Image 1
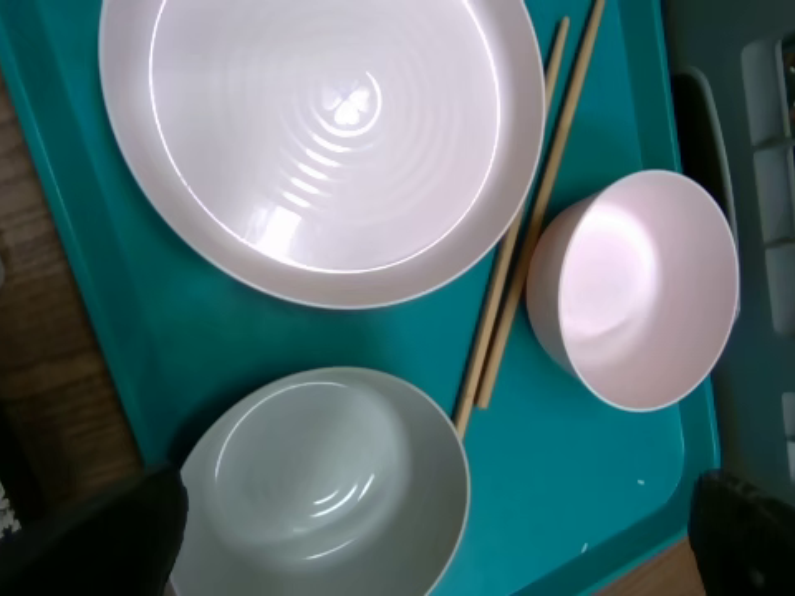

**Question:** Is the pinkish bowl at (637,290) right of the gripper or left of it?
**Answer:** right

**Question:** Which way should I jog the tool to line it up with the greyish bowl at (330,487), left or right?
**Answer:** left

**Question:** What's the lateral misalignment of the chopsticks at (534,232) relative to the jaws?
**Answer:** right: 49 mm

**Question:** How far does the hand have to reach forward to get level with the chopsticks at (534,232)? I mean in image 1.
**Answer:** 203 mm

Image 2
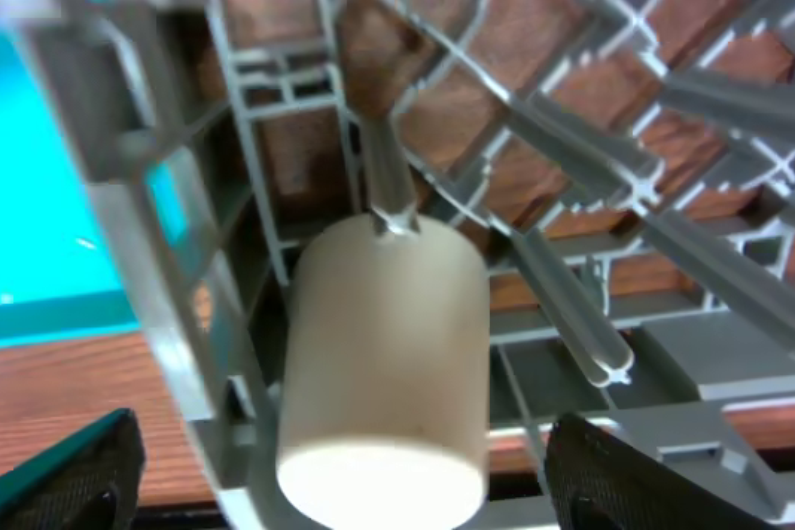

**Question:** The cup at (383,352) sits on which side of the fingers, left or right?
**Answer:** right

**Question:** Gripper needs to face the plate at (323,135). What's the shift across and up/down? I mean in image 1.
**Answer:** left: 53 mm / up: 32 mm

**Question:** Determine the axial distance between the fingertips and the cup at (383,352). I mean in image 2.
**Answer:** 32 mm

